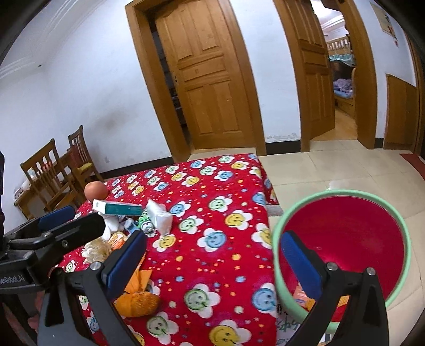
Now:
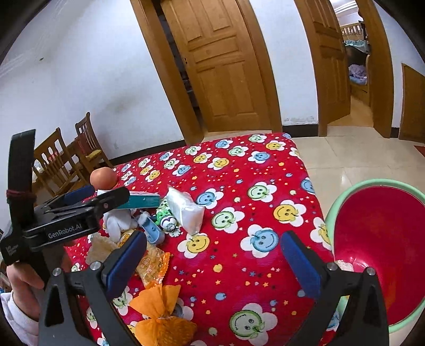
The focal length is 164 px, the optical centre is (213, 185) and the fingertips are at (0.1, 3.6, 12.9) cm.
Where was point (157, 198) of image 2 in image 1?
[140, 208]
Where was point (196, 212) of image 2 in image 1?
[166, 218]
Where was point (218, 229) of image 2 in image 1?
[182, 231]
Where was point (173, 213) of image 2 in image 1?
[151, 220]
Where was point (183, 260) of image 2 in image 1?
[156, 253]
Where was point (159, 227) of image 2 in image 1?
[140, 230]
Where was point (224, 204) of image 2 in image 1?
[190, 213]
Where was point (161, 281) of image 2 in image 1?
[138, 268]
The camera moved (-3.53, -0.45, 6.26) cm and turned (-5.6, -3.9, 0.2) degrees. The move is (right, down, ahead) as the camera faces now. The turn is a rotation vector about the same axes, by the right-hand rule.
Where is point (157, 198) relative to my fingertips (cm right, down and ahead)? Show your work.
Same point in image 1: (140, 208)
Lens distortion: small
Without the rotation = (140, 208) rotated by (5.6, 3.9, -0.2) degrees = (154, 192)
Parallax in y = 192 − 198 = -6 px, too small to triangulate
Depth ≈ 24.8 cm
Right of the camera ≈ -8.7 cm
Down from the camera ≈ 2.2 cm
From the fingertips = (right, down, depth) − fingertips = (-8.7, 2.2, 24.8) − (0.1, 3.6, 12.9) = (-8.8, -1.4, 11.9) cm
Between the fingers? no
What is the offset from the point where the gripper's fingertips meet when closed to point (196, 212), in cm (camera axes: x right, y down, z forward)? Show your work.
Same point in image 1: (166, 218)
Lens distortion: too large to triangulate
Depth ≈ 17.8 cm
Right of the camera = (x − centre x) × depth / focal length = (196 − 213) × 17.8 / 164 = -1.8 cm
Down from the camera = (y − centre y) × depth / focal length = (212 − 185) × 17.8 / 164 = 2.9 cm
From the fingertips = (right, down, depth) − fingertips = (-1.8, 2.9, 17.8) − (0.1, 3.6, 12.9) = (-1.9, -0.7, 4.9) cm
Between the fingers? no
